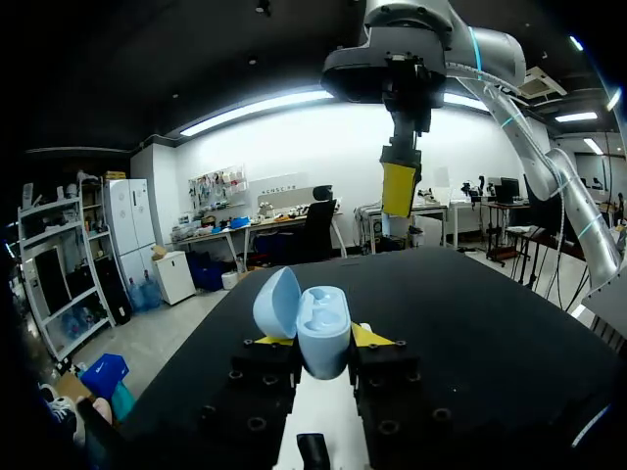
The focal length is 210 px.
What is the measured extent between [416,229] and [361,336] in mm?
3055

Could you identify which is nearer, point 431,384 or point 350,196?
point 431,384

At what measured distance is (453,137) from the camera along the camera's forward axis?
8.591ft

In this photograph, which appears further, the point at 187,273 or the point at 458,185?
the point at 458,185

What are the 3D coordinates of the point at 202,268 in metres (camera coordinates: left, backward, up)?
(1.682, -2.400, -0.297)

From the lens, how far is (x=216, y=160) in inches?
113.88

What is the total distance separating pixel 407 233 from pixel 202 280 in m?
3.014

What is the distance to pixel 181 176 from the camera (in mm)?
2946

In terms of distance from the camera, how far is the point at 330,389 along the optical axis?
0.190 metres

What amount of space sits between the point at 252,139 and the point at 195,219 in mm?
1654

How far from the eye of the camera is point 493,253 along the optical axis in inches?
82.85

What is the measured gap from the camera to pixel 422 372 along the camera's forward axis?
0.196 m

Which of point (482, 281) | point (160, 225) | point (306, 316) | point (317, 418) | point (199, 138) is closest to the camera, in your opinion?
point (306, 316)

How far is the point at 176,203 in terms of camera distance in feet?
9.711

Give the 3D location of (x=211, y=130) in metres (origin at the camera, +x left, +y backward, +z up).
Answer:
(2.048, -2.788, 2.035)

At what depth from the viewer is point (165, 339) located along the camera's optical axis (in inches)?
53.55

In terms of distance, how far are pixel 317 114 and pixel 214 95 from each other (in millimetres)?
1653

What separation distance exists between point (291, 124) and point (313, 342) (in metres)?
3.392

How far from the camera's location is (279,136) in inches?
111.69

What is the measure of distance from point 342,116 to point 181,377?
3.422 metres

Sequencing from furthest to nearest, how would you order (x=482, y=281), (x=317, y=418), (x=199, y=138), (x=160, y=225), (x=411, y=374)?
1. (x=199, y=138)
2. (x=160, y=225)
3. (x=482, y=281)
4. (x=317, y=418)
5. (x=411, y=374)

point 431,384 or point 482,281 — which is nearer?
point 431,384

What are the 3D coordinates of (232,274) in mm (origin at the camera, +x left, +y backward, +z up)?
(1204, -2412, -356)
